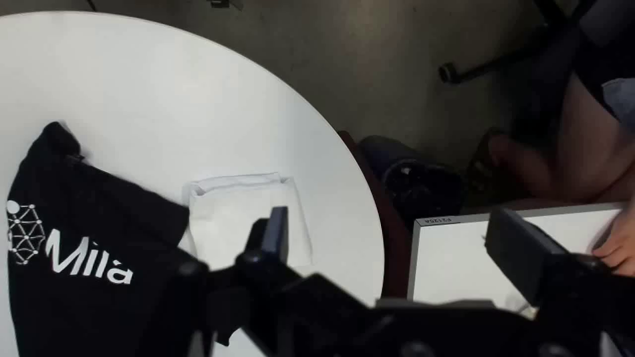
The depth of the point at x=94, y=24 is 0.469m.
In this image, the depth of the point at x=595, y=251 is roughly 0.749m.
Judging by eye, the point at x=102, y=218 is 0.558m from the camera.
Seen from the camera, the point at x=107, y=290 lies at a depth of 0.610m.
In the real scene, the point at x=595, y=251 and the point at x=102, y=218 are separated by 0.925m, point to point.
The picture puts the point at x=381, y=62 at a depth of 1.231m.
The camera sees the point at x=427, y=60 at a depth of 1.250m.
